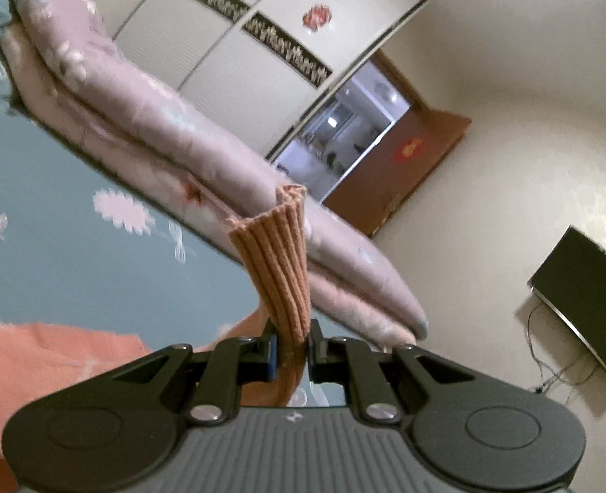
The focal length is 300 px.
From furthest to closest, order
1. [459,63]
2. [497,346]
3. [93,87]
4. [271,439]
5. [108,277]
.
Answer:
[459,63], [497,346], [93,87], [108,277], [271,439]

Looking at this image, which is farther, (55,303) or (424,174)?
(424,174)

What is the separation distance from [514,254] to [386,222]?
1150 mm

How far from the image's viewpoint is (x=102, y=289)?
35.7cm

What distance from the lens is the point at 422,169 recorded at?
2249 millimetres

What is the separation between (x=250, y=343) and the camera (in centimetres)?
9.3

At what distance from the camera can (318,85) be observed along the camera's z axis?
1.931 metres

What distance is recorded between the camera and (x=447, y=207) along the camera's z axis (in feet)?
6.427

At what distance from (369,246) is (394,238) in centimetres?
123.7

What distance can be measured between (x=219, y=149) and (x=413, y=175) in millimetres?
1993

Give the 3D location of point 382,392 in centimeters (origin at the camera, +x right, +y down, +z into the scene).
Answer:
(2.0, 3.6, 6.7)

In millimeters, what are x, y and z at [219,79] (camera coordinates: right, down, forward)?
(-564, -1152, 1779)

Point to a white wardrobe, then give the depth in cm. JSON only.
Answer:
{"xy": [225, 59], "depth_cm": 172.2}

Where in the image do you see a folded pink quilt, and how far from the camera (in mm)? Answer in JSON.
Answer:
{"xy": [168, 131], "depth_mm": 590}

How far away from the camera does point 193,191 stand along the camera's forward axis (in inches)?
25.66

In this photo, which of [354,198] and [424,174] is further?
[354,198]

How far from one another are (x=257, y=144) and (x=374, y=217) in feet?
3.590

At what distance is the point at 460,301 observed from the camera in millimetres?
1513

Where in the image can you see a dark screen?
[578, 292]

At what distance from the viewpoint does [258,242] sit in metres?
0.099

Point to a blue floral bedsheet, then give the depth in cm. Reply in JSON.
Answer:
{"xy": [57, 240], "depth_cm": 34.1}
